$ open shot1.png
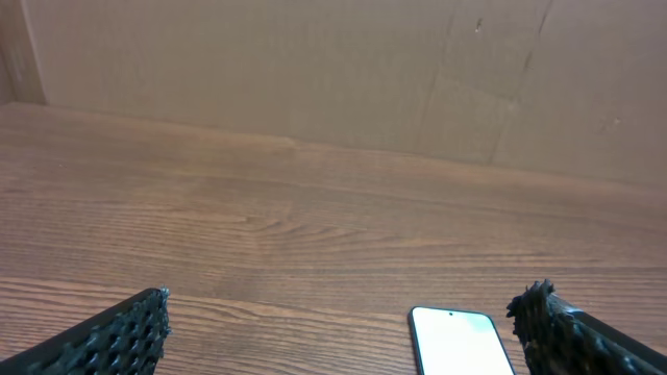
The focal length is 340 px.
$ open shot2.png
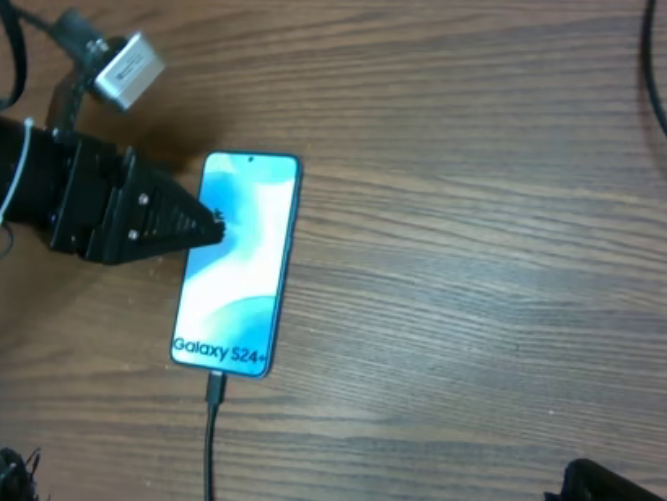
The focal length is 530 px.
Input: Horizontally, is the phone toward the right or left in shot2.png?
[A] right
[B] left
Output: B
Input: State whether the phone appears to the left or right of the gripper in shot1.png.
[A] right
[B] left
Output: A
